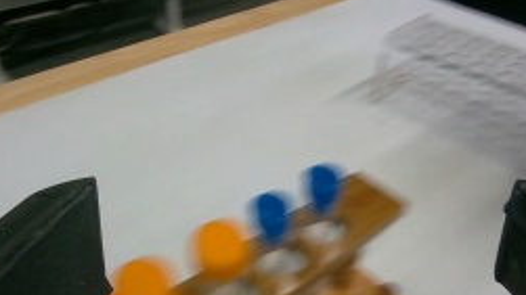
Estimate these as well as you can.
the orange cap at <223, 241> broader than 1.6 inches no
